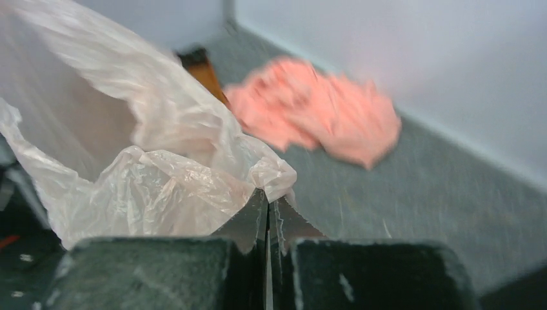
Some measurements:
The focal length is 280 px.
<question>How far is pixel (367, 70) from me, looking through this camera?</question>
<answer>72.1 cm from the camera.</answer>
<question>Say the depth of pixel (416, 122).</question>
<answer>Around 69.5 cm.</answer>
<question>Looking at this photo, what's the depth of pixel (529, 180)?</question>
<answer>Estimated at 58.3 cm.</answer>
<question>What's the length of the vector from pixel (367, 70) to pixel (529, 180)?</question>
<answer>I get 42.7 cm.</answer>
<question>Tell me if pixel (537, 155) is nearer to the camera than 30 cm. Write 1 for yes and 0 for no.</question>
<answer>0</answer>
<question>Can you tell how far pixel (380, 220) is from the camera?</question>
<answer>That's 53.0 cm.</answer>
